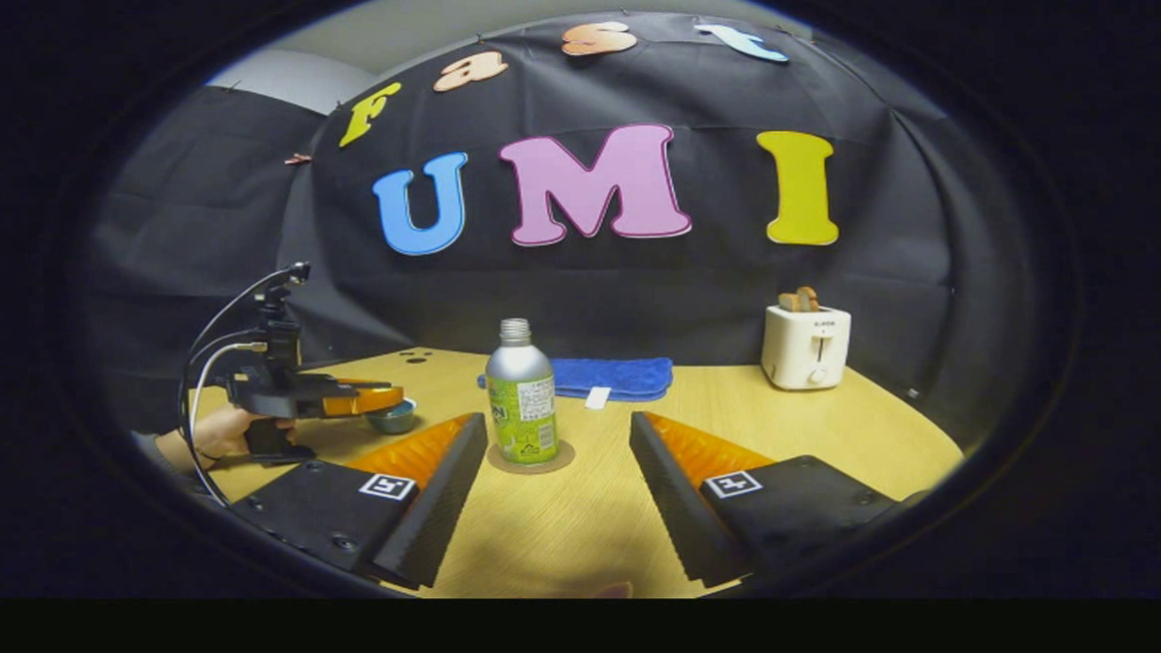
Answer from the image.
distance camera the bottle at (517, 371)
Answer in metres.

0.270 m

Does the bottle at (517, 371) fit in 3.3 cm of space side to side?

no

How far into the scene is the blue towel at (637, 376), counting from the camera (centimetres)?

52.6 cm

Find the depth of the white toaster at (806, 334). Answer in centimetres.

33.9 cm

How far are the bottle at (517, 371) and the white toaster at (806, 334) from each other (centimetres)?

43.2 cm

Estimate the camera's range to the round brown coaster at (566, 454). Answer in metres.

0.315 m

